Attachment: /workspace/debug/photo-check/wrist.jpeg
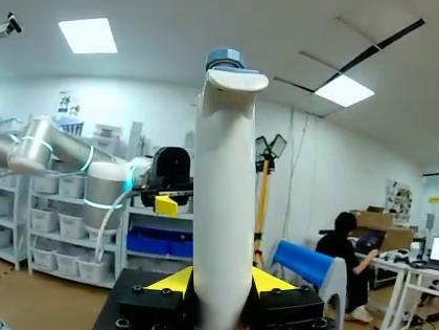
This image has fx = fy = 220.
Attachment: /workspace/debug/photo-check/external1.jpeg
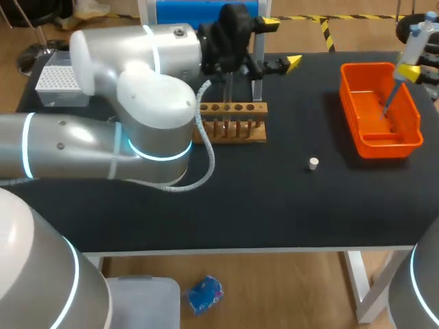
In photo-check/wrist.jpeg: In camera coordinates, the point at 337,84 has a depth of 2.25m.
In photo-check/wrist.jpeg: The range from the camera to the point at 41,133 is 0.51m.
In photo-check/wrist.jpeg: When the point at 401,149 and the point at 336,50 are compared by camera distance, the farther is the point at 401,149.
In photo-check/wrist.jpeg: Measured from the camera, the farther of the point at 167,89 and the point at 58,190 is the point at 167,89.
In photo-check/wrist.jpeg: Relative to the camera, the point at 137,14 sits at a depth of 1.58m.
